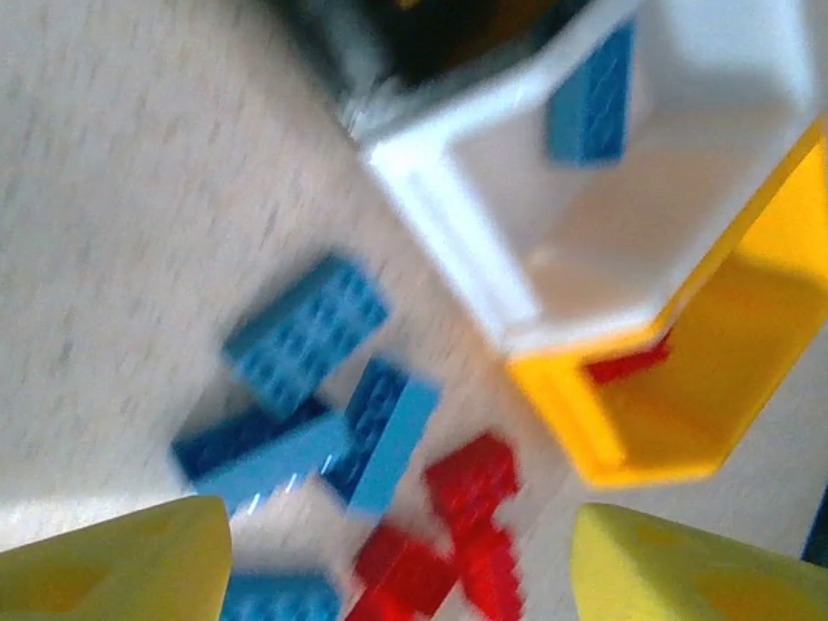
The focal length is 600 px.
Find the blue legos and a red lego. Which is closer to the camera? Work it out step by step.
Blue legos: pixel (308, 331), depth ≈ 22.9 cm
Red lego: pixel (623, 365), depth ≈ 34.0 cm
Depths: 22.9 < 34.0
Closer: blue legos
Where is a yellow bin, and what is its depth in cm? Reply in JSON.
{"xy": [762, 359], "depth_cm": 33.0}
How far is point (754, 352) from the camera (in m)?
0.335
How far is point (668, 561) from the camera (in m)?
0.069
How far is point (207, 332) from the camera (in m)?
0.231
